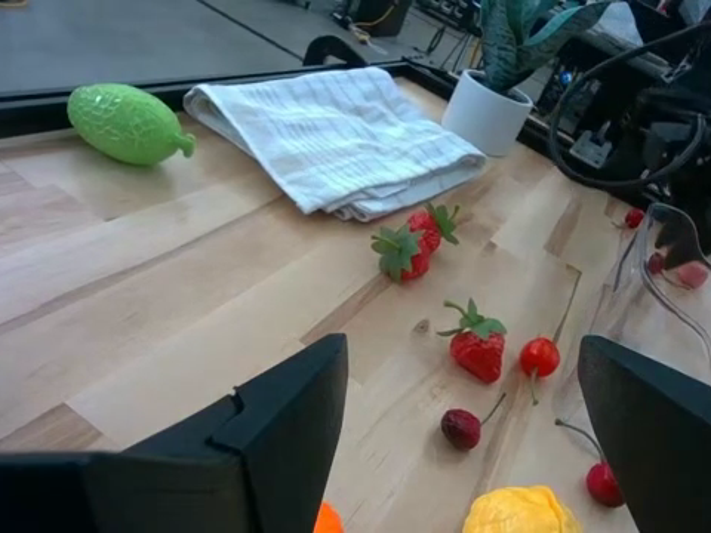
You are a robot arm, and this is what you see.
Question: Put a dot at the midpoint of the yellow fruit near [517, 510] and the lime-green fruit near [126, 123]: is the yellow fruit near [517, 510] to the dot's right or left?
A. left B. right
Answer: B

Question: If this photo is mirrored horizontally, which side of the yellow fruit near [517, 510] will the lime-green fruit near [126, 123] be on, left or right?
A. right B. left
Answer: A

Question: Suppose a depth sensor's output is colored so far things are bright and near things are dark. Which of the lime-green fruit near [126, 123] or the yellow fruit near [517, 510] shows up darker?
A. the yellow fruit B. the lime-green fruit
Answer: A

